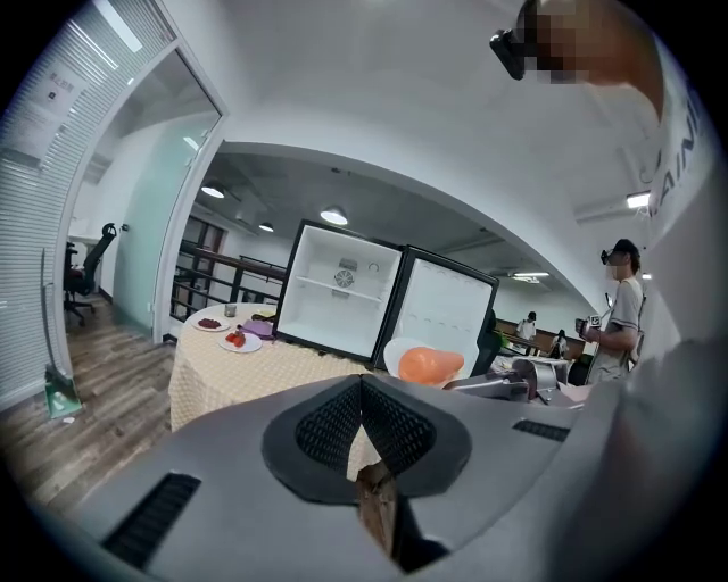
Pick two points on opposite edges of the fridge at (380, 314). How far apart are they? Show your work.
Real size: about 43.1 cm
Edges: (367, 360), (401, 246)
Apparent size = sqrt((401 - 367)^2 + (360 - 246)^2) = 119 px
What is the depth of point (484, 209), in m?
1.422
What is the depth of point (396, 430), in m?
0.071
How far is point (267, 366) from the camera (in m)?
0.420
